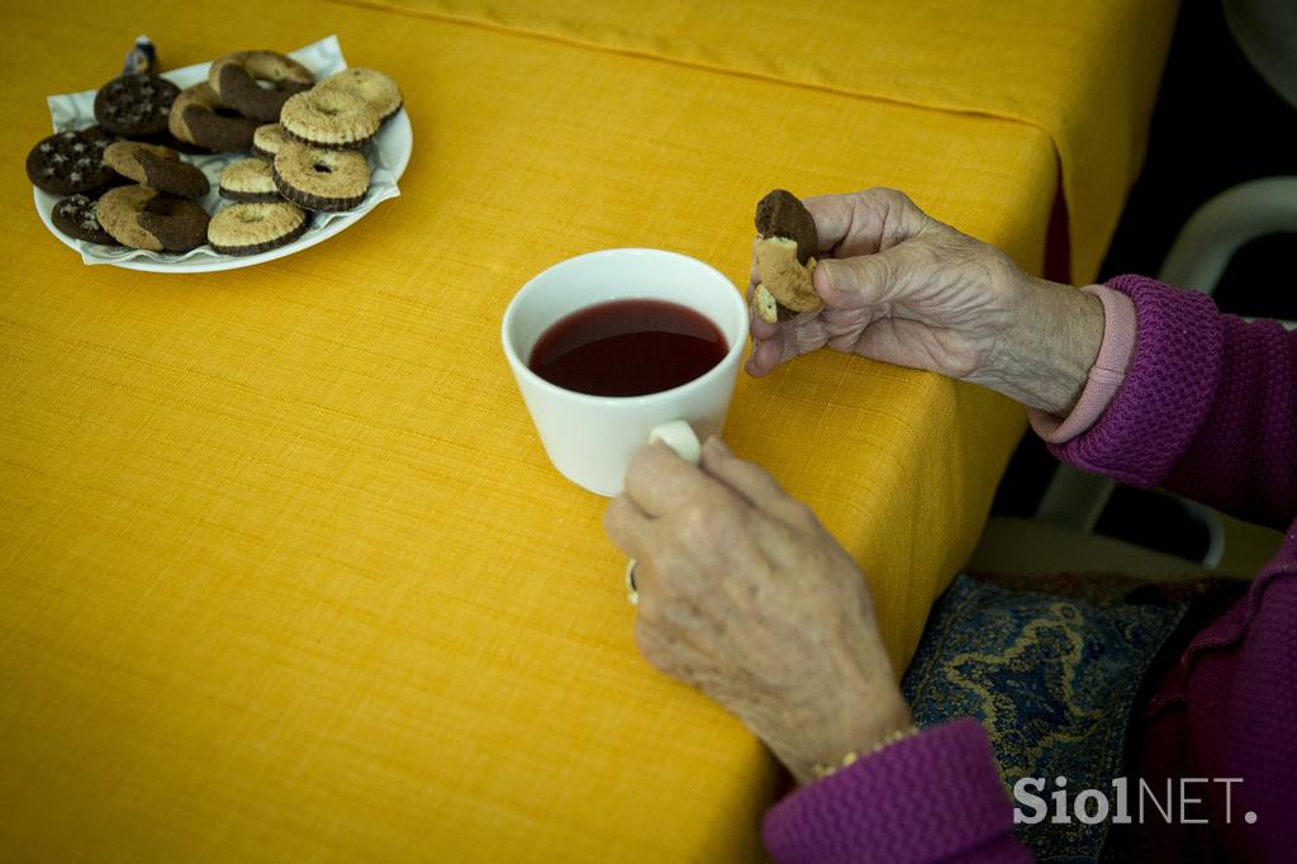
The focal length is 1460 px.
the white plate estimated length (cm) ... 17.9
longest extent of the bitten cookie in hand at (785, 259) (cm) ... 5.1
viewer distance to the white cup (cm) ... 52.7
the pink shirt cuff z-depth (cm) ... 64.7
